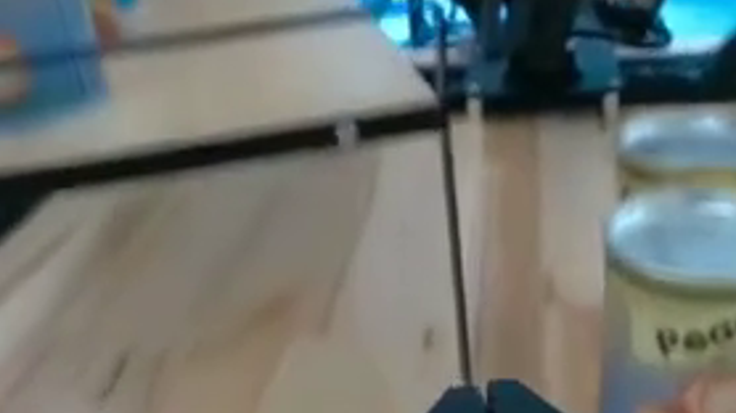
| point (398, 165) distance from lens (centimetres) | 62.6 |
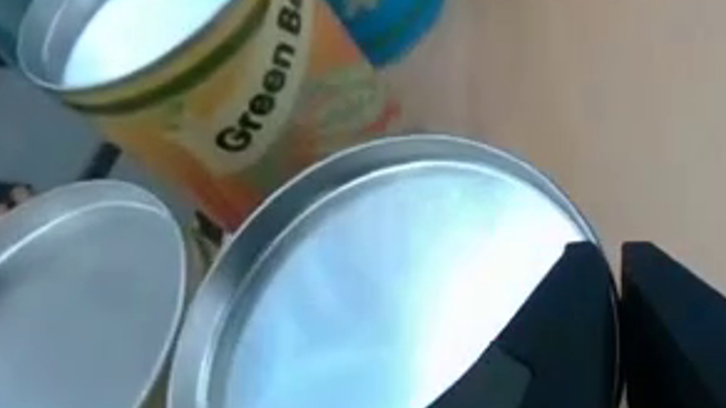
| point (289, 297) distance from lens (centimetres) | 13.5 |
